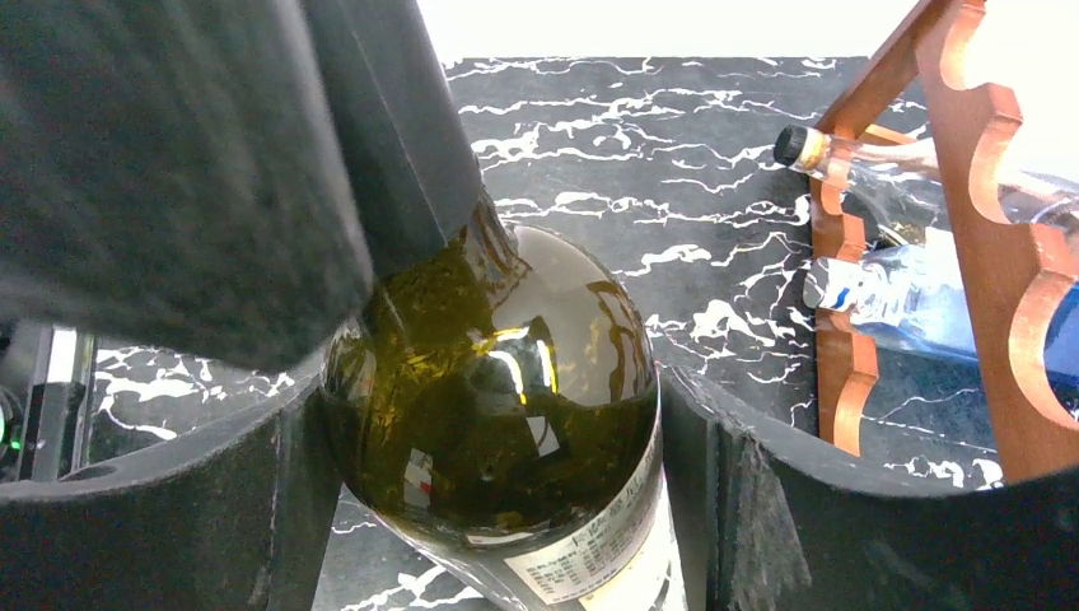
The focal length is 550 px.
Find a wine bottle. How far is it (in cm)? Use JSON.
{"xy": [493, 385], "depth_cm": 11.1}
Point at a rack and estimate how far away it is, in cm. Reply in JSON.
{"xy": [1017, 266], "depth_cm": 23.3}
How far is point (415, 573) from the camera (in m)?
0.262
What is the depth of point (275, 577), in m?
0.098
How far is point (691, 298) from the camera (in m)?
0.369
